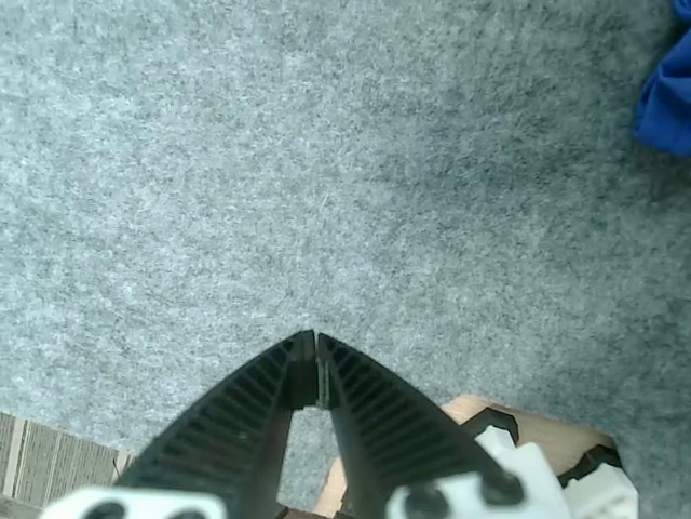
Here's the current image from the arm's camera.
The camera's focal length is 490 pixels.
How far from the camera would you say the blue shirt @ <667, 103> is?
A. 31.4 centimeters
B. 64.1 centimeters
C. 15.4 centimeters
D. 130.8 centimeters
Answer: C
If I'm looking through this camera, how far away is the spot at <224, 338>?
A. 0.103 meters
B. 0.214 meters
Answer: B
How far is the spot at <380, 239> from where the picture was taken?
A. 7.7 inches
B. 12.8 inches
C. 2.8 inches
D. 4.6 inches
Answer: A
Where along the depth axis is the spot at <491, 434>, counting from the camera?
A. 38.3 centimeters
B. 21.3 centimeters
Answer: B
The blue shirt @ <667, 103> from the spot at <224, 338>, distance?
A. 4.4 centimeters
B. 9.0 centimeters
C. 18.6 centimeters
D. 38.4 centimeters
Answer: C
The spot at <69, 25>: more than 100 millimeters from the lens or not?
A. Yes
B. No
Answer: A
